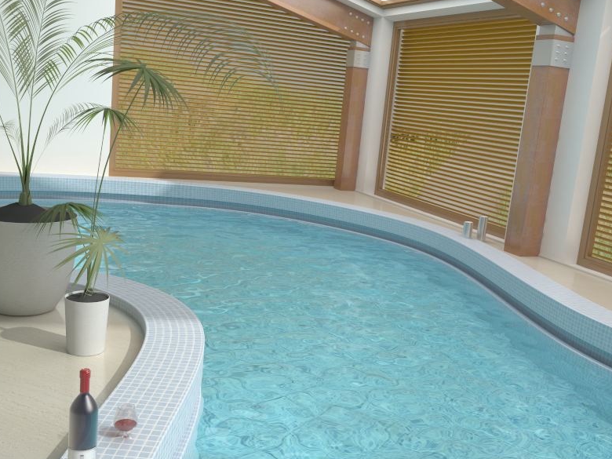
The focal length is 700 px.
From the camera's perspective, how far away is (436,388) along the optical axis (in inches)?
183

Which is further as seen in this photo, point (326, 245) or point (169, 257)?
point (326, 245)

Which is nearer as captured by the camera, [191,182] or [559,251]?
[559,251]

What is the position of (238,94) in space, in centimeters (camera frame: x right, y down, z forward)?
(-119, -237, 1233)

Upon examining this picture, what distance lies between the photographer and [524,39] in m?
9.27

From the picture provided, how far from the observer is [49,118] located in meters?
10.8

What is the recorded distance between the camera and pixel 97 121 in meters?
11.1

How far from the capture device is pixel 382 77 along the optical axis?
12104 mm

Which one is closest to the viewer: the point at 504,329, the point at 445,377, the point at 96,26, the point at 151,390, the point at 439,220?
the point at 151,390

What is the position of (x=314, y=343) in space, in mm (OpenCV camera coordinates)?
(64, 872, 5320)

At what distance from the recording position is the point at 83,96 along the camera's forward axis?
10951 millimetres

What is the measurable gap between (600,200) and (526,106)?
1.37m

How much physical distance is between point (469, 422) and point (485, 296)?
3159mm

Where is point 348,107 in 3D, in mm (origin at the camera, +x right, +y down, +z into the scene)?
(761, -2169, 12350)

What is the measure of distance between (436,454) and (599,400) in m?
1.61

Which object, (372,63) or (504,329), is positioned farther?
(372,63)

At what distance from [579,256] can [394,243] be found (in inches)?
99.1

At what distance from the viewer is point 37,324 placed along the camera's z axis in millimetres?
4454

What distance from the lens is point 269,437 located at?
12.4ft

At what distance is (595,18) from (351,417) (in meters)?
5.59

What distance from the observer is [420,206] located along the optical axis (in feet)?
36.3

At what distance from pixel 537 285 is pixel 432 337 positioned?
4.43 feet

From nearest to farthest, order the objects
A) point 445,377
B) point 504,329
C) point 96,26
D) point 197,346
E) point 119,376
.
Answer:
point 119,376
point 197,346
point 445,377
point 504,329
point 96,26
